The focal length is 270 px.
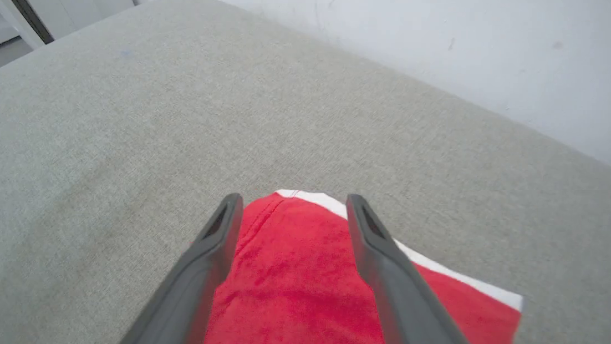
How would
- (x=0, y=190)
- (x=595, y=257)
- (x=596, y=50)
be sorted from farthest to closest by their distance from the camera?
(x=596, y=50) > (x=0, y=190) > (x=595, y=257)

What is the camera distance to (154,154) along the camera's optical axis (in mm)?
282

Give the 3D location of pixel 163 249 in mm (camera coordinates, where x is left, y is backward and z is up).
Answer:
(112, -208, -61)

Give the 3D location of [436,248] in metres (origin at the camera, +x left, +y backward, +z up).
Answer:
(-0.095, -0.197, -0.055)

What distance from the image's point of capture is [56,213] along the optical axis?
0.24 meters

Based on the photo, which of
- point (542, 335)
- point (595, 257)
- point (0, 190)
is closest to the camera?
point (542, 335)

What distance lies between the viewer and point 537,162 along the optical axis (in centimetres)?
26.8

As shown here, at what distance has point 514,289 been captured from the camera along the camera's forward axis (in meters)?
0.18

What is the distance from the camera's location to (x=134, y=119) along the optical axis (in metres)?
0.32

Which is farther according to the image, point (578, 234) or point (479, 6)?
point (479, 6)

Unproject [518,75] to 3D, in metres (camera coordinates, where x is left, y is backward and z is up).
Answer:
(-0.317, -0.416, 0.144)

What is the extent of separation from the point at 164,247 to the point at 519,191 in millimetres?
302

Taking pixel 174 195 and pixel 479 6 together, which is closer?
pixel 174 195

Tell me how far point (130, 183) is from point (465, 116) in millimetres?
372

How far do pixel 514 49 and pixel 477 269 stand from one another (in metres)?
0.37

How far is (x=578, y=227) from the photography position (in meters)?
0.21

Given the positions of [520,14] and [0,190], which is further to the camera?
[520,14]

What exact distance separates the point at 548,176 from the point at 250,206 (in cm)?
27.3

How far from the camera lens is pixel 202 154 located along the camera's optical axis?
0.28 m

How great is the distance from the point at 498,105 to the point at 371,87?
0.26 meters

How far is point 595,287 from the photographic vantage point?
0.577 ft

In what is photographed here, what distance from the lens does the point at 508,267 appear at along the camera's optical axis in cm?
18.7

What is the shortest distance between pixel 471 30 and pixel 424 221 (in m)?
0.35
